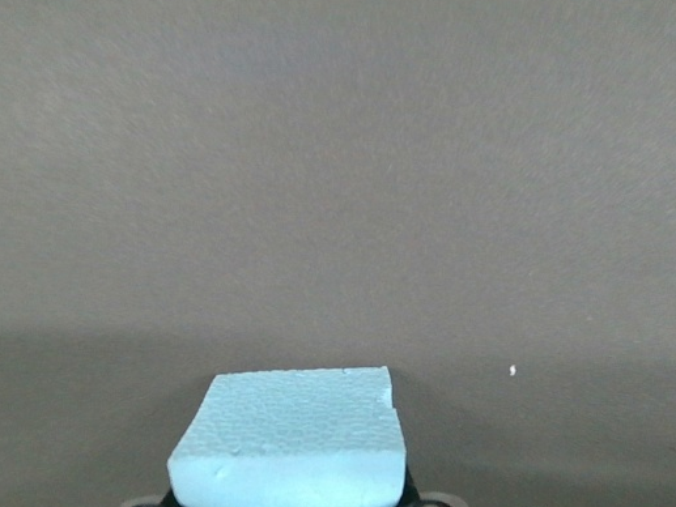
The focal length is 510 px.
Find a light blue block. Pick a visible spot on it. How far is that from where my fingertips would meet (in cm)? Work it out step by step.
Where the fingertips would meet: at (301, 491), depth ≈ 16.4 cm
Light blue block: at (287, 464), depth ≈ 12.2 cm
Ahead = object depth - fingertip depth = 12.2 - 16.4 = -4.2 cm
Right of the fingertips ≈ -0.1 cm
Down from the fingertips ≈ -2.3 cm
Distance = √(ahead² + right² + down²) = √((-4.2)² + (-0.1)² + (-2.3)²) = 4.8 cm
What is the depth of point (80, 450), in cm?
18.0
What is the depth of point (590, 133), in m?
0.161
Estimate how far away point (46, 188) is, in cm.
17.0
